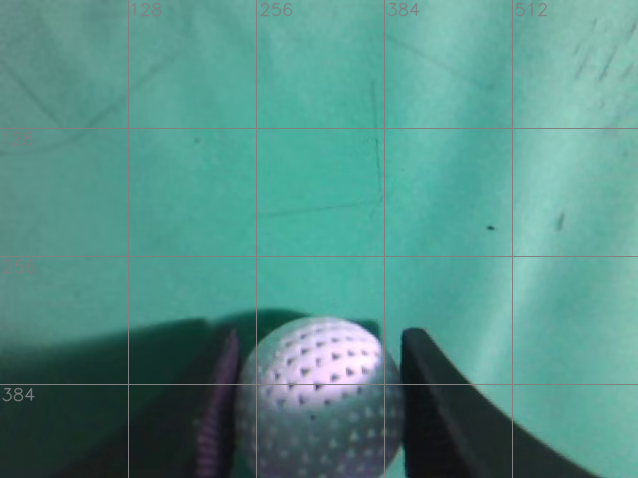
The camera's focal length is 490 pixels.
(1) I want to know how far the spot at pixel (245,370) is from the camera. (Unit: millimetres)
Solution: 105 millimeters
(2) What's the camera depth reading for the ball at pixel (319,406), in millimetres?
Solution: 95 millimeters
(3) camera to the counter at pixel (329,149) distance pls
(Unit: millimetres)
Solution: 125 millimeters
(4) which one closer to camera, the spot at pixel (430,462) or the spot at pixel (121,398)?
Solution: The spot at pixel (430,462)
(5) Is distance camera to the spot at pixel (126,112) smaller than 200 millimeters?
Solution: Yes
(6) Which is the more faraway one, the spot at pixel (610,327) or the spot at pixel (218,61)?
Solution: The spot at pixel (610,327)
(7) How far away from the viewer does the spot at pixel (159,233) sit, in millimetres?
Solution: 124 millimeters
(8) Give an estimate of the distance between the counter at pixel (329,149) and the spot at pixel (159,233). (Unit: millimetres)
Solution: 48 millimeters
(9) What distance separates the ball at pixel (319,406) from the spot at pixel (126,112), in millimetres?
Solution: 81 millimeters
